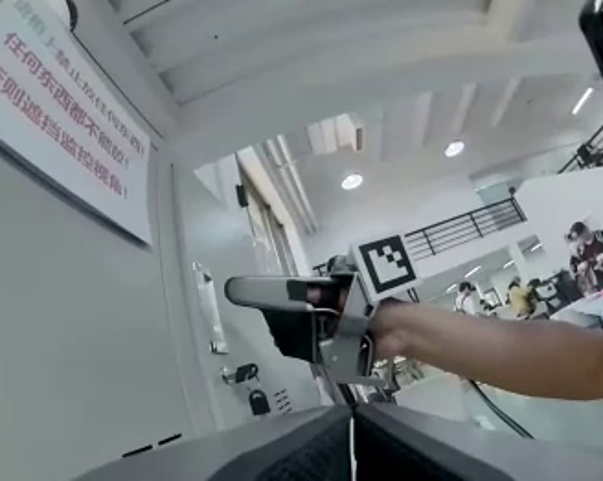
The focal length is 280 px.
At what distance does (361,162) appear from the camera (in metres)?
5.812

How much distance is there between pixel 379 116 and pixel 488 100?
2402 millimetres

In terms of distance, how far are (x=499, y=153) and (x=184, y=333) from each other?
7903 millimetres

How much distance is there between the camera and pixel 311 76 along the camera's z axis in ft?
4.136

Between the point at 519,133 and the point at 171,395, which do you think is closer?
the point at 171,395

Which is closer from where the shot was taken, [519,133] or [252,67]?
[252,67]

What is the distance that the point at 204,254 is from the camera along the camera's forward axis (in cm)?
37.5

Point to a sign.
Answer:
(43, 107)

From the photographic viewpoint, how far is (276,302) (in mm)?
256

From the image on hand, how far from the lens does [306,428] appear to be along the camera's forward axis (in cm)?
7.9

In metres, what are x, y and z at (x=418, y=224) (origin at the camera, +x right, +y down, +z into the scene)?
(2.876, -0.437, 6.499)

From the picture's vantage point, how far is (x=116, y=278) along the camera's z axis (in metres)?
0.199

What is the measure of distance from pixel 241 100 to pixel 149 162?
1165 mm

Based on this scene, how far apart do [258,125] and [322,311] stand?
1.293 m

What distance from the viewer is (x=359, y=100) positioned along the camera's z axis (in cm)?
132.7

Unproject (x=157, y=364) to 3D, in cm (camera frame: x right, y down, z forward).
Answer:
(-11.8, 9.5, 20.2)

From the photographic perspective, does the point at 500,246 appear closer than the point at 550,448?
No

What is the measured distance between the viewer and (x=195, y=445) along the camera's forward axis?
71mm
